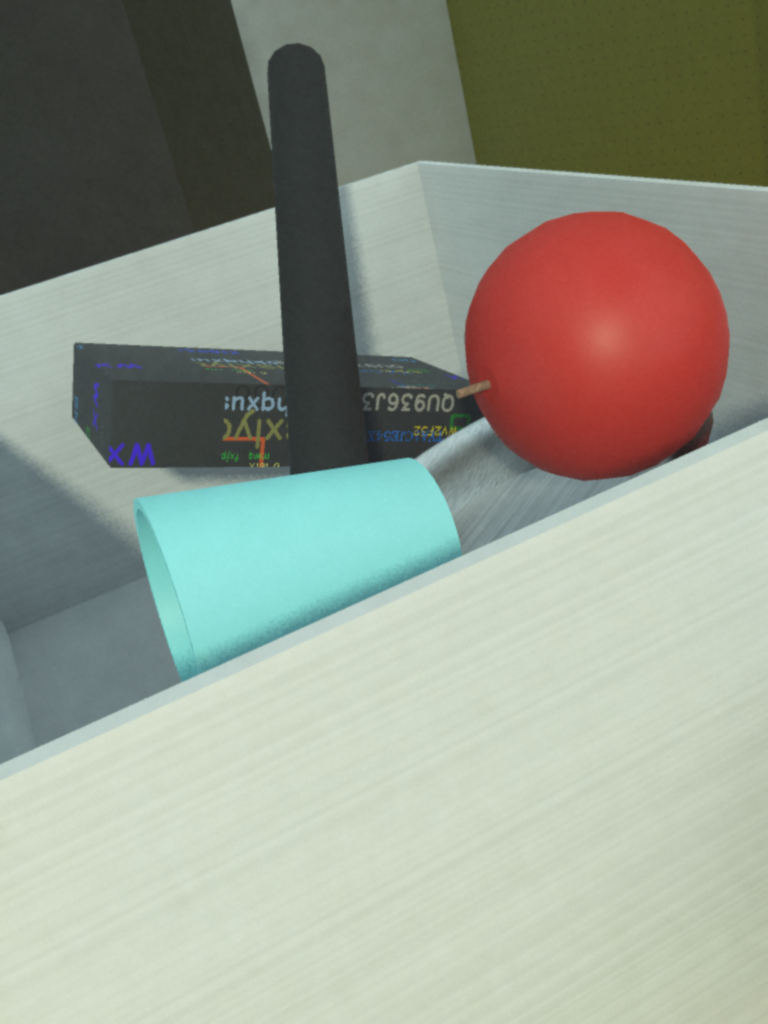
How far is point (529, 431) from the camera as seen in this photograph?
0.971ft

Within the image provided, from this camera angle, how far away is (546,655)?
7.38 inches

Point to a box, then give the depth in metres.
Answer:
(244, 406), 0.423 metres

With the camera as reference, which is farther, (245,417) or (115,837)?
(245,417)

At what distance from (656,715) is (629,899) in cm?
4.4

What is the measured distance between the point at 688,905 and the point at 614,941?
0.02m

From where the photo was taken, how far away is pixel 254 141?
79.90 inches

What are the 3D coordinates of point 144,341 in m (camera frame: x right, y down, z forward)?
(-0.123, -0.088, 0.535)

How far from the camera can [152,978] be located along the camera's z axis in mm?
174

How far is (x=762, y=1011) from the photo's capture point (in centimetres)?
25.5

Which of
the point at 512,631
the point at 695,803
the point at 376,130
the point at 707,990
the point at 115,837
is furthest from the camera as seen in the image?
the point at 376,130

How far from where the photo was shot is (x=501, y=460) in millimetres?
397

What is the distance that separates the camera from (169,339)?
0.54m

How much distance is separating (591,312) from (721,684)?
0.361 feet

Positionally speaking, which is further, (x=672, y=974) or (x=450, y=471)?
(x=450, y=471)

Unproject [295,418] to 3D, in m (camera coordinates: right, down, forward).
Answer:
(-0.028, -0.029, 0.328)

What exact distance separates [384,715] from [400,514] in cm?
10.8

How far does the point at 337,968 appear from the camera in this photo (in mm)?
191
